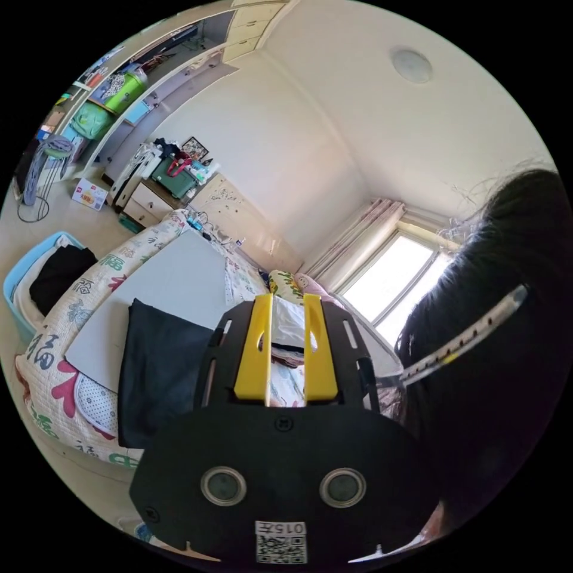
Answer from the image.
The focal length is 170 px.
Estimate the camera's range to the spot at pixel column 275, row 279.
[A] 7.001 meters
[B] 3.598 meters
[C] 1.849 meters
C
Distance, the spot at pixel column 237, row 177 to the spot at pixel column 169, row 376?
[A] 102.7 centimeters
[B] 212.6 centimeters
B
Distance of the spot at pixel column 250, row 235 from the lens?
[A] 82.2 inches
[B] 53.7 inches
A
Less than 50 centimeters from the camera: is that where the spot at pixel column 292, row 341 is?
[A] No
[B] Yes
A
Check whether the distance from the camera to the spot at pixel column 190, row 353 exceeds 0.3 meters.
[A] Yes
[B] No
A
